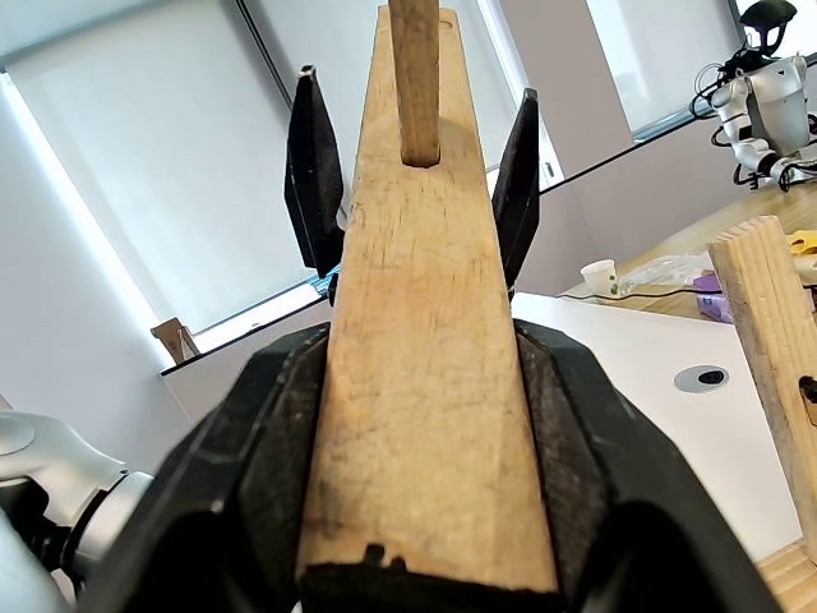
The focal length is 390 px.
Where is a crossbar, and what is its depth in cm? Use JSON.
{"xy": [415, 75], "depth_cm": 10.5}
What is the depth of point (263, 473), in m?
0.057
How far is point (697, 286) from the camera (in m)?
0.646
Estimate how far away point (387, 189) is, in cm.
11.3
